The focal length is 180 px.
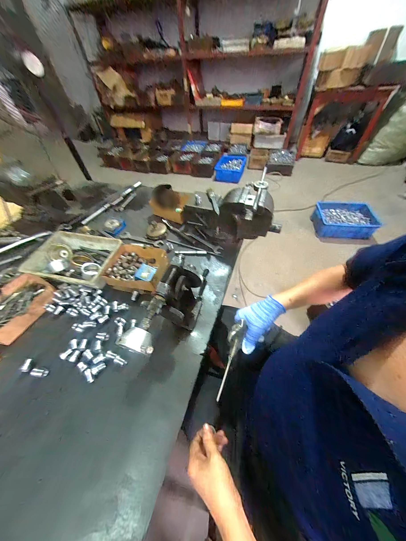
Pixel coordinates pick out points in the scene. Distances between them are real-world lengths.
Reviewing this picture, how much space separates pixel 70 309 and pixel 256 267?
1.155 m

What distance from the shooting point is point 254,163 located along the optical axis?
2.338 meters

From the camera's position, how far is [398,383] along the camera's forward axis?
0.143m

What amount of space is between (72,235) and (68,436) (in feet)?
1.769

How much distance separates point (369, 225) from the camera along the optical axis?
137.0 centimetres

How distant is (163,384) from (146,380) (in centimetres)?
3.8

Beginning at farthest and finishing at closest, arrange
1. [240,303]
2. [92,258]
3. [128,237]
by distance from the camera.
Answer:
[240,303] → [128,237] → [92,258]

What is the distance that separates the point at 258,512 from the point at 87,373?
390 millimetres

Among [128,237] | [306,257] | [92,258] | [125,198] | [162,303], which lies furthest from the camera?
[306,257]

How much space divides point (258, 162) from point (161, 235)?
90.70 inches

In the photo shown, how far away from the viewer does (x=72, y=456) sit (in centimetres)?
31.2

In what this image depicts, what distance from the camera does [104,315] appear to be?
0.465 m

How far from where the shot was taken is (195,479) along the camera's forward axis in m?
0.281

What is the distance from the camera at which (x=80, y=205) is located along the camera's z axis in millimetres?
776

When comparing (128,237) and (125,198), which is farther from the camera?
(125,198)

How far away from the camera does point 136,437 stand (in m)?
0.327

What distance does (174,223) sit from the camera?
28.90 inches

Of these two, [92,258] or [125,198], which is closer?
[92,258]

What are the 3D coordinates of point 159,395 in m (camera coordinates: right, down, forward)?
(-0.090, 0.258, 0.363)

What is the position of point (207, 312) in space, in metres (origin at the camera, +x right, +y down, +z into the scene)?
(0.012, 0.113, 0.474)

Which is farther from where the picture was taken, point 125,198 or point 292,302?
point 125,198

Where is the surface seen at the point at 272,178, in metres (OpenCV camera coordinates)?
(0.831, -1.099, 2.090)

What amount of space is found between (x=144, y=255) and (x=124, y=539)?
0.560 metres
